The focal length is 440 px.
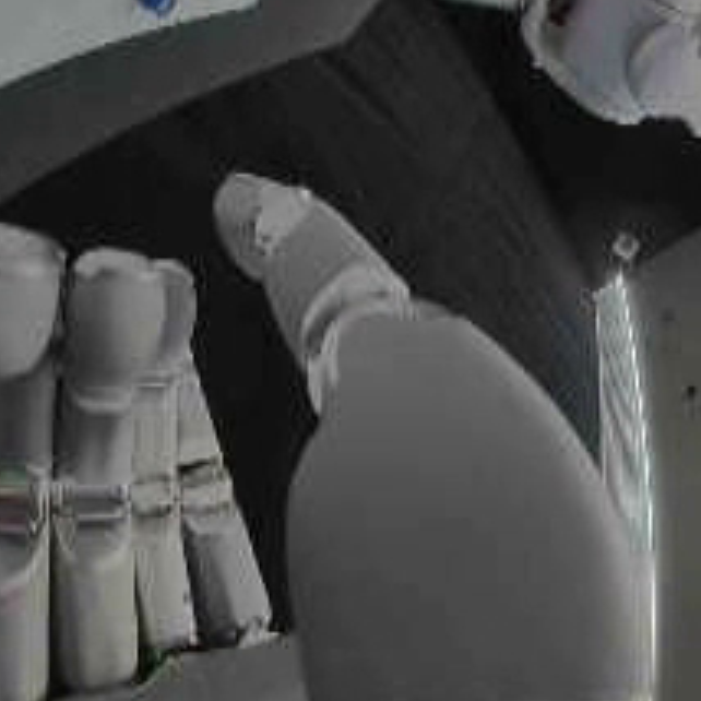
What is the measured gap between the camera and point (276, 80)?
1.043 metres

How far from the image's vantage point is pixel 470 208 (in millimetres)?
1606

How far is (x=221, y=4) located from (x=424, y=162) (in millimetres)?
1236

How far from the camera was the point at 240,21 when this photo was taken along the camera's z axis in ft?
1.245

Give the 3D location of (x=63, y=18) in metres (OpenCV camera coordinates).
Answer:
(-0.149, -0.150, 0.182)

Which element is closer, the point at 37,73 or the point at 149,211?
the point at 37,73

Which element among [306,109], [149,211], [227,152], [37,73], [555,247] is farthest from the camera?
[555,247]

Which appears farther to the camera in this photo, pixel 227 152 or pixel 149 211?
pixel 227 152

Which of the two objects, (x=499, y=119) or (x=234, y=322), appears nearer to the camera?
(x=234, y=322)

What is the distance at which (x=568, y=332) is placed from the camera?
6.601 ft

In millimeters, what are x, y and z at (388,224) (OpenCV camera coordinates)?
(106, -275, 1196)

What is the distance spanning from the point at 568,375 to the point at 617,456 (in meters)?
0.362

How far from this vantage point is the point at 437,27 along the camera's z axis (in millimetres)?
2118

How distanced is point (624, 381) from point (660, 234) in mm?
889

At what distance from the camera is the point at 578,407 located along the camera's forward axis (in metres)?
1.826

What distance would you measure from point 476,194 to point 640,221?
4.567 ft

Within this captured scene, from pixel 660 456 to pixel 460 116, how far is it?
4.678 feet

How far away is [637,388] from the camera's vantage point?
190.2cm

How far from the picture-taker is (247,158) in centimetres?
90.1

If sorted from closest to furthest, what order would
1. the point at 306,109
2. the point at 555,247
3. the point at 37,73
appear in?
1. the point at 37,73
2. the point at 306,109
3. the point at 555,247

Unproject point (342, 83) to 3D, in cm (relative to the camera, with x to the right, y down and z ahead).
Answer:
(-0.8, -64.8, 125.8)

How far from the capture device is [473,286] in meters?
1.439

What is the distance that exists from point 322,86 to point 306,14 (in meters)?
0.733
